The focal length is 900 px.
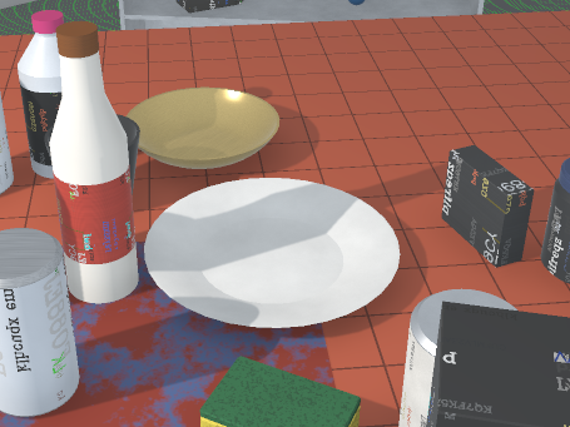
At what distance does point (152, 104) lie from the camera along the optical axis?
98.7 cm

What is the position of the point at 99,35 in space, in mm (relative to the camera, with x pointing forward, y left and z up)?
(1226, 257, 247)

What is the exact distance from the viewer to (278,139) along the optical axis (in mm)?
984

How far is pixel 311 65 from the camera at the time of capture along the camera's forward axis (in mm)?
1149

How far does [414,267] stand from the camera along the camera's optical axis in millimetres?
796

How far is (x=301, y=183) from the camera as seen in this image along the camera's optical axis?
0.87 m

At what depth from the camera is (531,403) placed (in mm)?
374

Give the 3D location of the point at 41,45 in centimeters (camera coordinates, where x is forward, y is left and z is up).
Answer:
(84.5, 23.3, 16.1)

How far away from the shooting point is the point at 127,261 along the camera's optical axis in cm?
73.8

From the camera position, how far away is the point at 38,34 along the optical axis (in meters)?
0.85

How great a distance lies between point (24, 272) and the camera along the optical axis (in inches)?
22.75

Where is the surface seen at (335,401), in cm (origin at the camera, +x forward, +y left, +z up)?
(62.2, -3.4, -12.7)
